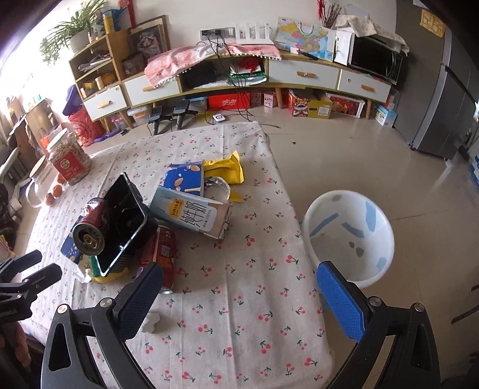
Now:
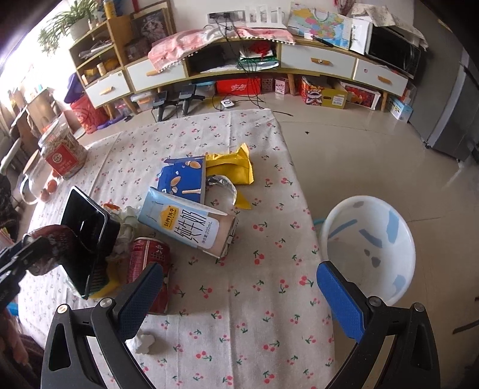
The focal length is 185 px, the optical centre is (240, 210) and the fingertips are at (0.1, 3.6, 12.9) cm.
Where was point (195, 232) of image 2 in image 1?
[197, 218]
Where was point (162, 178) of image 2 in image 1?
[167, 180]
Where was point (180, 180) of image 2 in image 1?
[183, 181]
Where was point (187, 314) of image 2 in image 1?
[190, 292]
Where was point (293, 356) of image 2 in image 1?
[286, 327]
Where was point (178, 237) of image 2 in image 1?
[183, 223]
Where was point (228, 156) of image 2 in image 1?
[222, 161]
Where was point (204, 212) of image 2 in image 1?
[205, 202]
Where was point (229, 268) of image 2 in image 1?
[225, 250]
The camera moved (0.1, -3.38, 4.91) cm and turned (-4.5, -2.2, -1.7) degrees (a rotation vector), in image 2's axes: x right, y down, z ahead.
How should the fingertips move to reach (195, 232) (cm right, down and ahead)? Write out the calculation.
Same point in image 1: (197, 218)
Lens distortion: small
Corrected for the turn = (197, 218) rotated by (4.5, 2.2, 1.7) degrees = (204, 202)
Shift in y = 202 - 232 = -30 px
Pixels from centre = 202 - 210 = -8 px
Depth = (focal length * move down - pixels from centre * move ahead) / shift = (185 * (-3.38) - (-8) * 4.91) / (-30) = (-625.3 - (-39.28)) / (-30) = -586.02 / (-30) = 19.5 cm
Right of the camera: about -4.9 cm
Down from the camera: about 2.3 cm
From the fingertips = (right, down, depth) - fingertips = (-4.9, 2.3, 19.5) - (0.1, 3.6, 12.9) = (-5.0, -1.3, 6.6) cm
Would the fingertips close on that exact spot? no
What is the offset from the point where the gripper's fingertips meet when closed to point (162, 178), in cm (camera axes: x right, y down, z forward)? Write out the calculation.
Same point in image 1: (167, 180)
Lens distortion: small
Corrected for the turn = (167, 180) rotated by (4.5, 2.2, 1.7) degrees = (175, 163)
Shift in y = 163 - 178 = -15 px
Pixels from centre = 163 - 210 = -47 px
Depth = (focal length * move down - pixels from centre * move ahead) / shift = (185 * (-3.38) - (-47) * 4.91) / (-15) = (-625.3 - (-230.77)) / (-15) = -394.53 / (-15) = 26.3 cm
Right of the camera: about -12.1 cm
Down from the camera: about -4.9 cm
From the fingertips = (right, down, depth) - fingertips = (-12.1, -4.9, 26.3) - (0.1, 3.6, 12.9) = (-12.2, -8.5, 13.4) cm
Would the fingertips close on that exact spot? no
